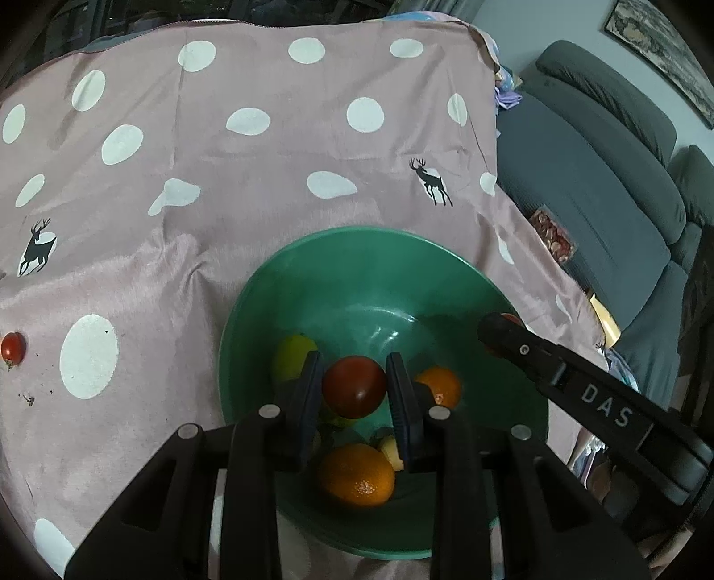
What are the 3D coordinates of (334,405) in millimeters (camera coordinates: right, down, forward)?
(-10, 50, 114)

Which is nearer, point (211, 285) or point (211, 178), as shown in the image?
point (211, 285)

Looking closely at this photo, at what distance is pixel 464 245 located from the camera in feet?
1.258

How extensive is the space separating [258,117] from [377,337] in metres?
0.367

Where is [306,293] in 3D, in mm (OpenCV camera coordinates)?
(-35, 2, 188)

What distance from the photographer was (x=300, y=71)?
352mm

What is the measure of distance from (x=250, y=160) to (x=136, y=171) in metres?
0.158

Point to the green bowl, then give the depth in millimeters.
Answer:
(286, 286), 166 millimeters

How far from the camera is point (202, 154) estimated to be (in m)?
0.282

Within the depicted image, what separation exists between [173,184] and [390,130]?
35.6 cm

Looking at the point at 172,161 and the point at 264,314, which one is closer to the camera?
the point at 264,314

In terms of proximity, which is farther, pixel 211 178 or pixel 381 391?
pixel 211 178

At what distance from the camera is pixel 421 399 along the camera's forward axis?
0.288ft

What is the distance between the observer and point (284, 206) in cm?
28.4

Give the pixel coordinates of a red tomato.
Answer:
[354,386]

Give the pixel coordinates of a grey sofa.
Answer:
(603, 147)

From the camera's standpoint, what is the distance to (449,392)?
0.170 m

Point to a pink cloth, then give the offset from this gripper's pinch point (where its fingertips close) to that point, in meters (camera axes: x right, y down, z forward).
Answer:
(250, 188), offset (-0.123, -0.154, 0.152)

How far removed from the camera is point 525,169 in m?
0.496

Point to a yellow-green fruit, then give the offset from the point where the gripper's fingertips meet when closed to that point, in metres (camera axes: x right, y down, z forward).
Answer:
(292,357), offset (-0.040, 0.006, 0.031)

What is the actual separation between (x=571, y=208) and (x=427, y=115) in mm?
386

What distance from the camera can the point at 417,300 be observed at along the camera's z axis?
22.9cm
